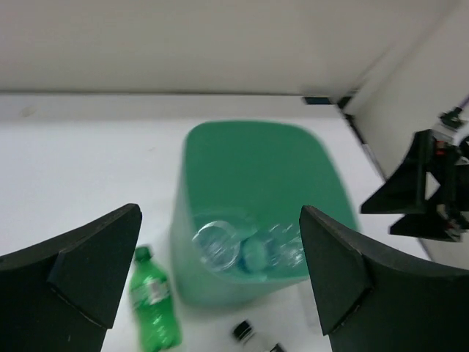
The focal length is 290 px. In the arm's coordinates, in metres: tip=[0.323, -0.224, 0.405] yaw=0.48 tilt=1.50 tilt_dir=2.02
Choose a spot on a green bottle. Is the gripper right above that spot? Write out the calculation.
Green bottle: at (150, 292)
Going straight down, the gripper lands at: (153, 318)
Gap right in the image ≈ -0.010 m
Gap up in the image ≈ 0.032 m
Image right, in the arm's axes = (cos(yaw), sin(yaw)) = (cos(0.48), sin(0.48)) = (0.887, 0.462)
Image up, in the arm's axes = (-sin(yaw), cos(yaw)) = (-0.462, 0.887)
Move = gap right · image right + gap up · image up = -0.010 · (0.887, 0.462) + 0.032 · (-0.462, 0.887) = (-0.024, 0.024) m
New position = tip + move = (0.323, -0.224) + (-0.024, 0.024) = (0.299, -0.200) m
Distance to move = √((-0.024)² + 0.024²) = 0.034 m
Lined up (within 0.02 m)? 0.034 ≥ 0.02, so no
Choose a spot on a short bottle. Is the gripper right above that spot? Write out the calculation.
Short bottle: at (256, 340)
Going straight down, the gripper lands at: (153, 318)
Gap right in the image ≈ 0.179 m
Gap up in the image ≈ -0.020 m
Image right, in the arm's axes = (cos(yaw), sin(yaw)) = (cos(0.48), sin(0.48)) = (0.887, 0.462)
Image up, in the arm's axes = (-sin(yaw), cos(yaw)) = (-0.462, 0.887)
Move = gap right · image right + gap up · image up = 0.179 · (0.887, 0.462) + (-0.020) · (-0.462, 0.887) = (0.168, 0.065) m
New position = tip + move = (0.323, -0.224) + (0.168, 0.065) = (0.491, -0.159) m
Distance to move = √(0.168² + 0.065²) = 0.180 m
Lined up (within 0.02 m)? 0.180 ≥ 0.02, so no
